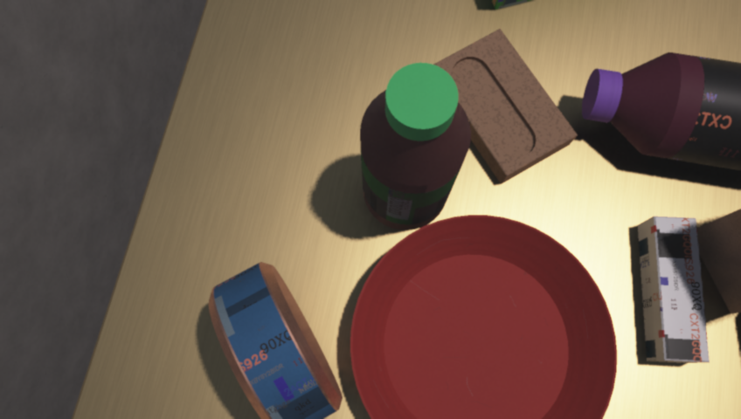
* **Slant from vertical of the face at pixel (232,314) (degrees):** 63
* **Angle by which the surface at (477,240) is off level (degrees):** 54
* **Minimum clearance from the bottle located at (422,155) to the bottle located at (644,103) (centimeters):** 8.6
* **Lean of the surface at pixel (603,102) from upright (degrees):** 47
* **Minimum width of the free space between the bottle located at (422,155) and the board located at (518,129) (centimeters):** 2.7
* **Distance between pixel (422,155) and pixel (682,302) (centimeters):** 18.0
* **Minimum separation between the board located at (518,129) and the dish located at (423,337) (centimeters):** 3.1
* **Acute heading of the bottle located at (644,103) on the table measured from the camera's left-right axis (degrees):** 10
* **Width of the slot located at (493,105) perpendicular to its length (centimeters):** 2.4
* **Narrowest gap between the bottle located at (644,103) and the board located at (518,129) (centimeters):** 0.8
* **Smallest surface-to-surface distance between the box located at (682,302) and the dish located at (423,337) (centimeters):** 2.7
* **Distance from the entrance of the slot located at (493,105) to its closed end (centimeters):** 0.3
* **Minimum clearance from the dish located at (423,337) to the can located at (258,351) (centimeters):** 0.9
